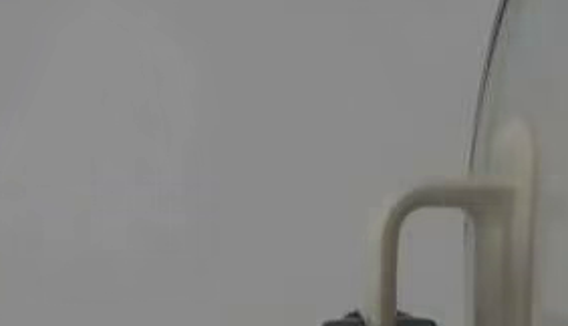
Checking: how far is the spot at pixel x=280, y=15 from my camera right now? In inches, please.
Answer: 20 inches.
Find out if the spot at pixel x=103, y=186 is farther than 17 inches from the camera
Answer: Yes.
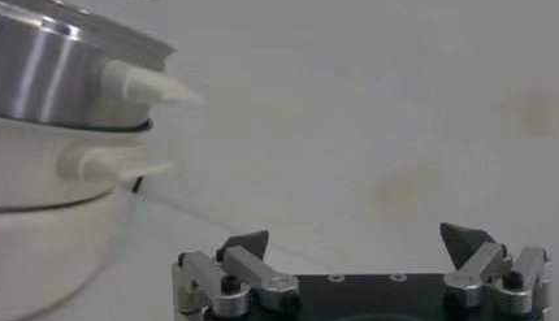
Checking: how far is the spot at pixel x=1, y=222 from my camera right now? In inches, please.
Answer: 11 inches.
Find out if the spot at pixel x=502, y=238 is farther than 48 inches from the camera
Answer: No.
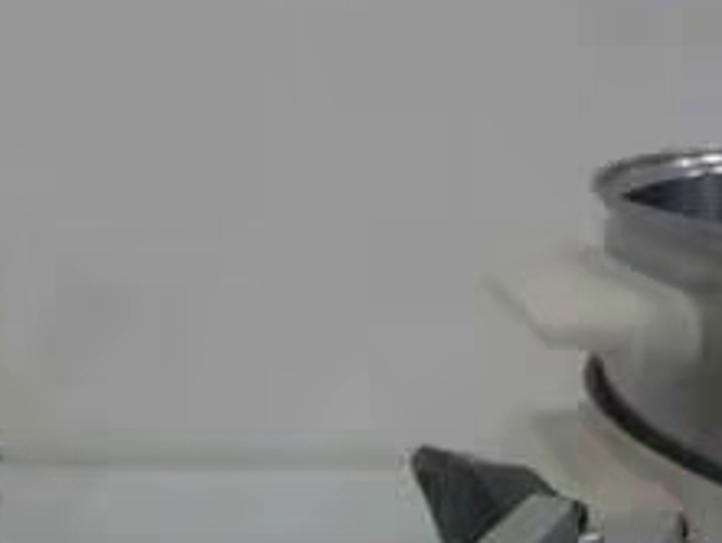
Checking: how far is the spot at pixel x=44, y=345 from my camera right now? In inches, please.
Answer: 27 inches.
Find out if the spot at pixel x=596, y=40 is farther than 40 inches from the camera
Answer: No.
